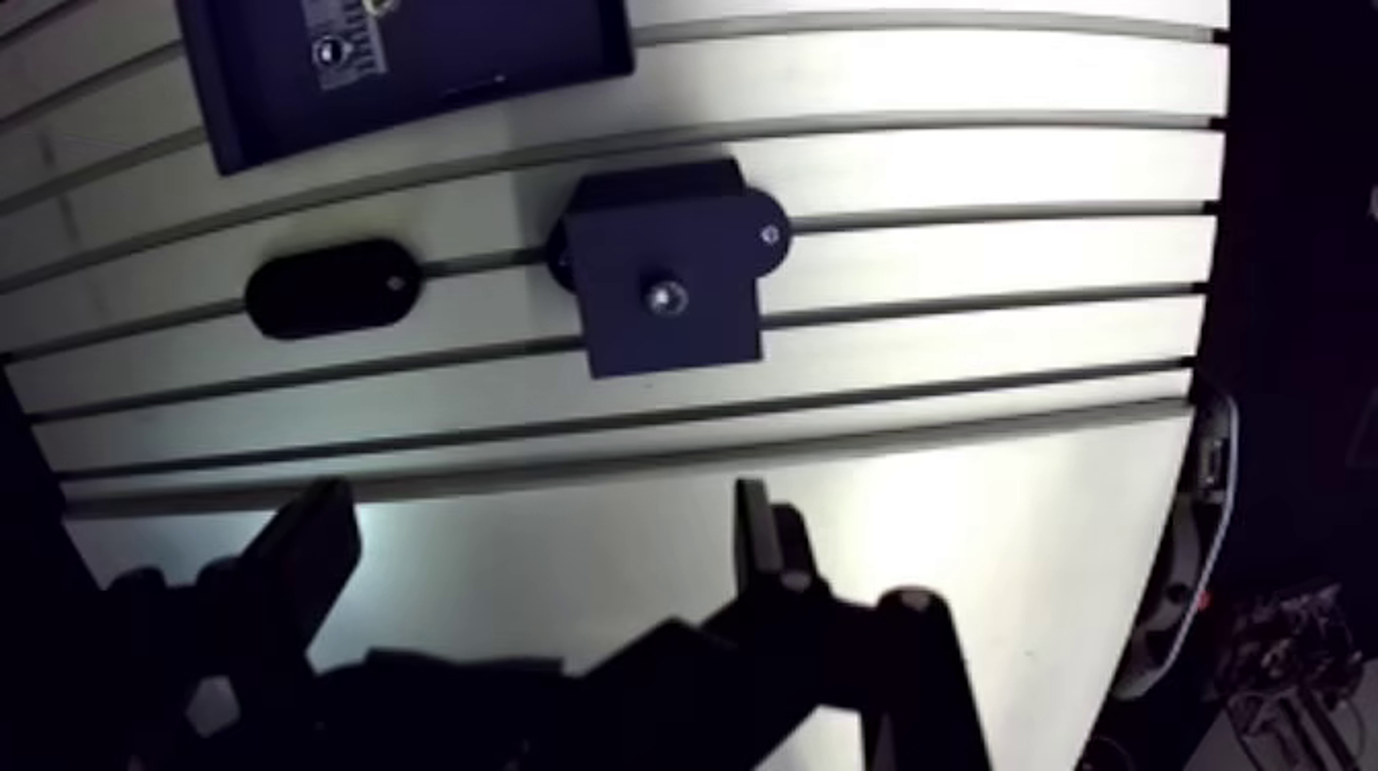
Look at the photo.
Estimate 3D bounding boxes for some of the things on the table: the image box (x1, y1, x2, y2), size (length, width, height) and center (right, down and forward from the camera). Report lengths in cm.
- dark blue square block: [548, 160, 792, 377]; [11.3, 7.9, 7.3]; [-0.9, -5.7, 34.7] cm
- black oval plate: [244, 240, 424, 340]; [9.8, 4.2, 2.5]; [-18.4, -5.0, 37.5] cm

